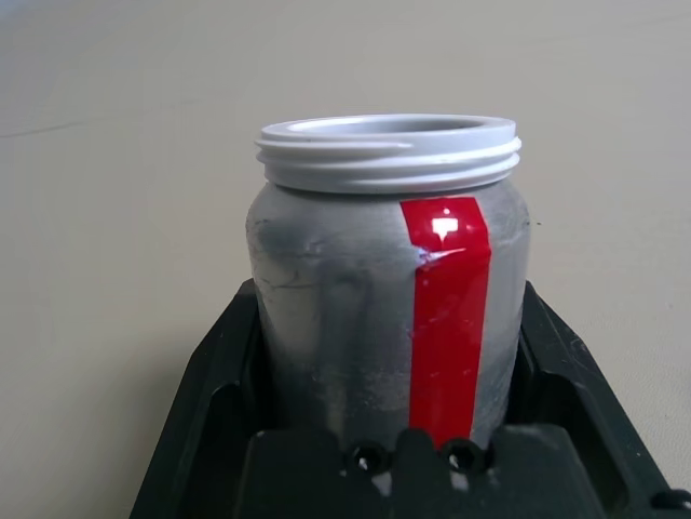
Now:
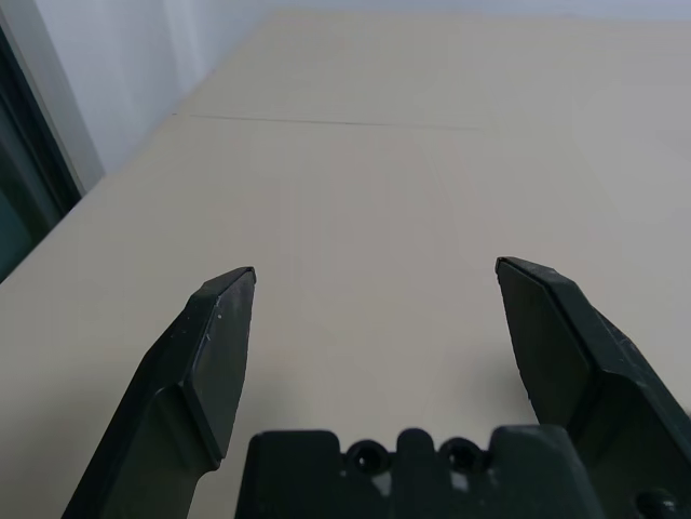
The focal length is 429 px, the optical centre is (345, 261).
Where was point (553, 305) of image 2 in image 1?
on the gripper
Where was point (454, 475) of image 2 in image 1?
on the gripper
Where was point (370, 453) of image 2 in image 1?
on the gripper
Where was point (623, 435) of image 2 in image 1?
on the gripper
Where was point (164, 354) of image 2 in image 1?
on the gripper
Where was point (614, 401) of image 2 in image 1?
on the gripper
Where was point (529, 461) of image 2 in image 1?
on the gripper
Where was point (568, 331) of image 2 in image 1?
on the gripper
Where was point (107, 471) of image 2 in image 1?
on the gripper
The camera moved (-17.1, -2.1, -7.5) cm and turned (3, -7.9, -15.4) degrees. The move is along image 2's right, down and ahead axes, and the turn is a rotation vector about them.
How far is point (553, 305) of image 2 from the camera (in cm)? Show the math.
Match in image 1: it moves with the camera, so can't triangulate
Depth by eye ≈ 9.1 cm
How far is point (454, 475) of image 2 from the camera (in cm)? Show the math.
Match in image 1: it moves with the camera, so can't triangulate
Depth by eye ≈ 5.7 cm
